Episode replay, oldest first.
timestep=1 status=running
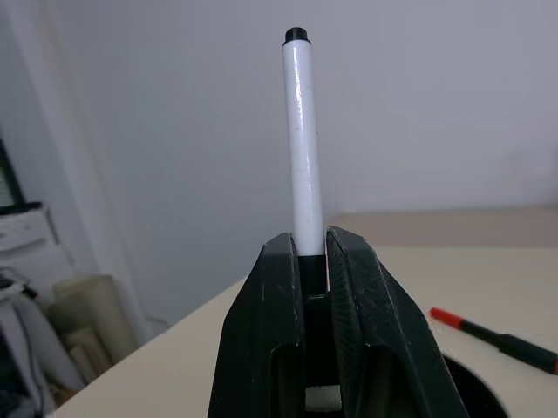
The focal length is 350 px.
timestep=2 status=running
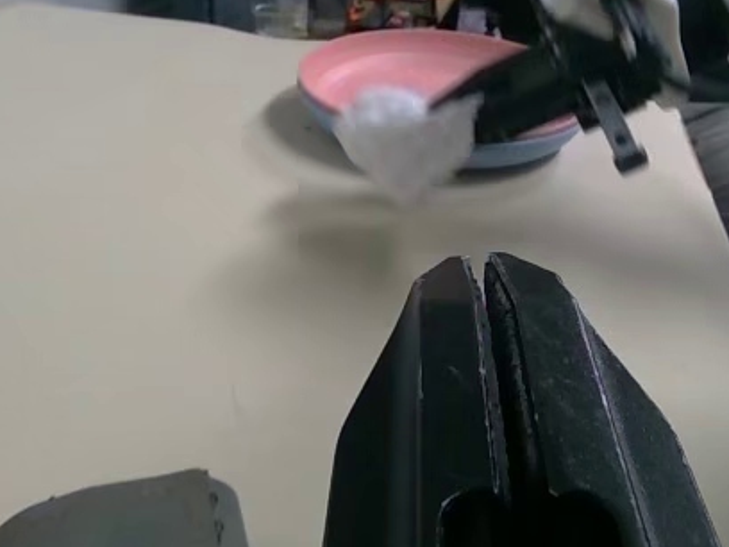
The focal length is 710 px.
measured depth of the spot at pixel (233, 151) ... 16.5 inches
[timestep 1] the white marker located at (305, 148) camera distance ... 3.9 inches
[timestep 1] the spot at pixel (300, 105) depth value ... 4.0 inches
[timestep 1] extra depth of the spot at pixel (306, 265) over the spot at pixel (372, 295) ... 1.0 inches
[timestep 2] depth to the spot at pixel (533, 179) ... 16.0 inches
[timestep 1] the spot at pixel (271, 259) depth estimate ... 3.1 inches
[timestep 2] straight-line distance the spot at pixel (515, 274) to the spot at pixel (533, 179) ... 13.3 inches
